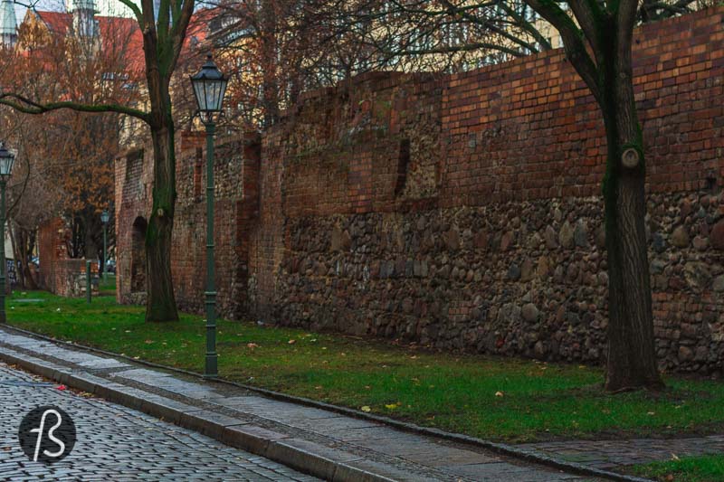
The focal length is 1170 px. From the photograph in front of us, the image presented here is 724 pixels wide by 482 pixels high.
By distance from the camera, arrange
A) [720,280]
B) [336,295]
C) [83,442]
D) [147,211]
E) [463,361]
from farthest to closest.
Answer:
[147,211] > [336,295] > [463,361] > [720,280] > [83,442]

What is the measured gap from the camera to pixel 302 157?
73.3 ft

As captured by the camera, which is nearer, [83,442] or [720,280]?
[83,442]

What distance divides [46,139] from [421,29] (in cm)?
2709

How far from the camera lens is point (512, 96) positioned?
52.0ft

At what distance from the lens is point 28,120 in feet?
137

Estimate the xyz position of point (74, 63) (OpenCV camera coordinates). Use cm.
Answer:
(-1077, -665, 4381)

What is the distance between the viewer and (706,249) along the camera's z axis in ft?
42.0

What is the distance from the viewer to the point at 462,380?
12.6m

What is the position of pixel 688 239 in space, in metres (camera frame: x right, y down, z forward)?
(3.65, -0.02, 13.06)

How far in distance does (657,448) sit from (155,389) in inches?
249

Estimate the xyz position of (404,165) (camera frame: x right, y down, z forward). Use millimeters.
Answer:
(683, -1194, 18578)

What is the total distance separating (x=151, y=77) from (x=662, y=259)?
12.1 metres

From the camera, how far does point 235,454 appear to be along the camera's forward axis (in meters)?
9.35

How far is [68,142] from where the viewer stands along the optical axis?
45531 millimetres

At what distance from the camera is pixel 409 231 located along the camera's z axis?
60.0ft

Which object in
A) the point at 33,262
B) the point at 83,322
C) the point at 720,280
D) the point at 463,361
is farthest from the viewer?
the point at 33,262

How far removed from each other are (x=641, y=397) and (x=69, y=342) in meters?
11.5

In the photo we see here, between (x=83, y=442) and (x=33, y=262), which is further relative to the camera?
(x=33, y=262)

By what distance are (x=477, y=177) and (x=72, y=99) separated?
3021cm

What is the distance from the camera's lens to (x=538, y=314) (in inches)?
601

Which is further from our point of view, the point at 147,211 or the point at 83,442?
the point at 147,211

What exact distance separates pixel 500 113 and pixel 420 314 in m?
3.51
